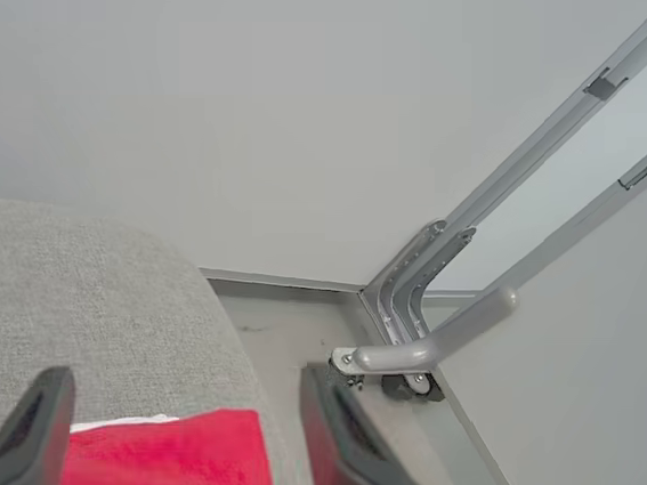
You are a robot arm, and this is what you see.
Please give distance of the spot at (164, 338) from the spot at (195, 315). Answer in inches. Number only. 1.1
Order the spot at (428, 31) and the spot at (164, 338) by distance to the camera: which is closest? spot at (164, 338)
Tell me the distance from the viewpoint to the spot at (136, 266). Answer in inches. Number only. 11.7
What distance separates the spot at (0, 231) from the camera? Answer in inches. Number only. 10.3
Along the viewing direction, how far away is the spot at (45, 344)? Answer in inches. Number only. 9.0
